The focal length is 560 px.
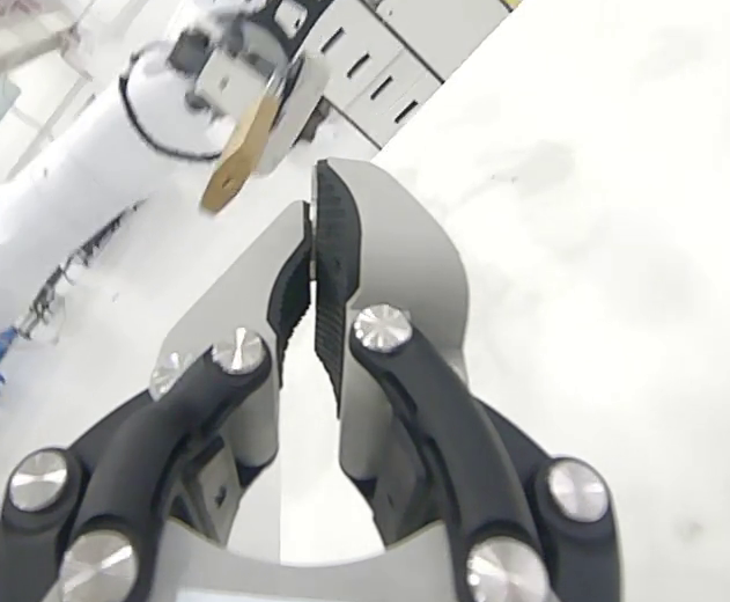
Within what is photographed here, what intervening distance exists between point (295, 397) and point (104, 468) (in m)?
0.392

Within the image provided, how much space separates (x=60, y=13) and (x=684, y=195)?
626.9cm

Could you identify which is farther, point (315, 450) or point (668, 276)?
point (315, 450)

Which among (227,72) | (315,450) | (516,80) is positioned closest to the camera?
(227,72)

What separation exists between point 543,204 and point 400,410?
299mm

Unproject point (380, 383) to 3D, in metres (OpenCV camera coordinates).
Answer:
(0.002, 0.011, 0.084)

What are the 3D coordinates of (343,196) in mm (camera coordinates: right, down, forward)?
(-4, -19, 96)

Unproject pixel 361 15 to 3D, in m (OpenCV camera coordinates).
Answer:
(0.000, -1.040, 1.893)

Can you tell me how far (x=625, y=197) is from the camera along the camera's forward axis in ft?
1.000

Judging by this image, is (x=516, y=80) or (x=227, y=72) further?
(x=516, y=80)

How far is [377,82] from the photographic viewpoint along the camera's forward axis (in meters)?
2.056

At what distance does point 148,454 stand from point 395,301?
0.043 meters

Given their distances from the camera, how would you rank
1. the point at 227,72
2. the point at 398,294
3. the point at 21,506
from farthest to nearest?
the point at 227,72, the point at 398,294, the point at 21,506

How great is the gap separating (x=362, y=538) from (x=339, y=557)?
0.061 feet

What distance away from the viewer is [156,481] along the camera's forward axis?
70mm

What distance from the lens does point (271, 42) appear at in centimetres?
31.6

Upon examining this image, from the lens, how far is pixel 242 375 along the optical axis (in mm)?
79

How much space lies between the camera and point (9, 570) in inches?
2.48

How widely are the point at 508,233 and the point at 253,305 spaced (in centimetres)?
29.7

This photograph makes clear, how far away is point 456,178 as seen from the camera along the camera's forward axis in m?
0.450

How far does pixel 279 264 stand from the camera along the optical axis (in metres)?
0.096

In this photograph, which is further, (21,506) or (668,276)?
(668,276)

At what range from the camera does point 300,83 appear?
0.280m
